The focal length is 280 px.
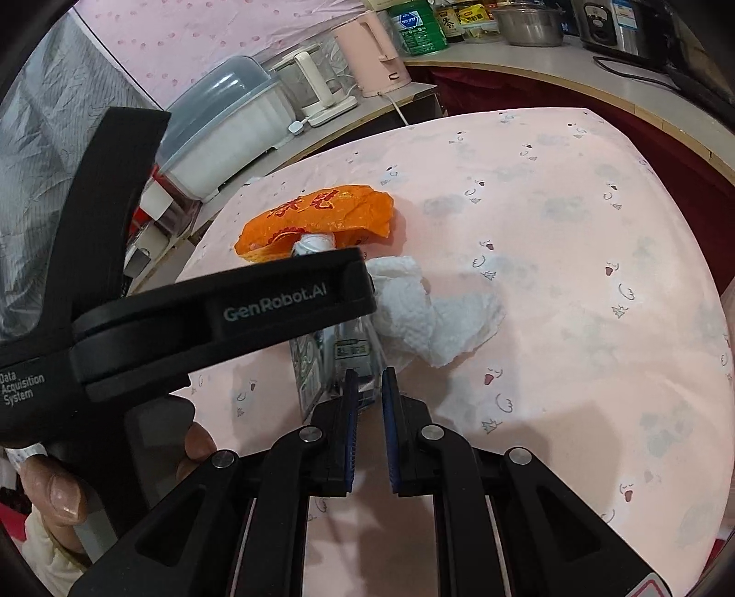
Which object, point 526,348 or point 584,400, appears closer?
point 584,400

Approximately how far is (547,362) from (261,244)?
0.222 m

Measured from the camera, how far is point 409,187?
0.838 ft

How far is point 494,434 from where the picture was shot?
4.71 inches

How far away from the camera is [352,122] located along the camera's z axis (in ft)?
1.757

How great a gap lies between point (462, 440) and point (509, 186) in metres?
0.210

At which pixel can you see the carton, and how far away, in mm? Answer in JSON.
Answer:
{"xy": [340, 354], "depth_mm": 128}

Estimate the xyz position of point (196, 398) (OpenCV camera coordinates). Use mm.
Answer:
(-167, 87, 230)

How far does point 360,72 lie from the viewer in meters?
0.560

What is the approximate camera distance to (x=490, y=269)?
172 mm

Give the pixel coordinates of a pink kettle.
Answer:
(372, 55)

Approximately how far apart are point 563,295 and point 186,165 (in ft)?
2.647

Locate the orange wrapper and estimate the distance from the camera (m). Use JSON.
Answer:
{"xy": [322, 216], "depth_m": 0.201}

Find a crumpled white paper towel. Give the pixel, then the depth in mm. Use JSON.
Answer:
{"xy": [437, 312], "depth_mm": 147}

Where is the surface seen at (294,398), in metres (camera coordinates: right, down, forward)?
(-0.051, 0.060, 0.181)

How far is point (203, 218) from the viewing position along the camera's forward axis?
2.002 ft

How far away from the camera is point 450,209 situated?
0.216 metres

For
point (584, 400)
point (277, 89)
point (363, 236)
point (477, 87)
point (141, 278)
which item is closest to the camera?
point (584, 400)

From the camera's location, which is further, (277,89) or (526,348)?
(277,89)

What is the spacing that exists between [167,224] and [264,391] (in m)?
0.689

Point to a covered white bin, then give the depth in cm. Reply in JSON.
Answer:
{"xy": [230, 120], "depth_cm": 51.8}

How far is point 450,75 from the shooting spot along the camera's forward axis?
491mm
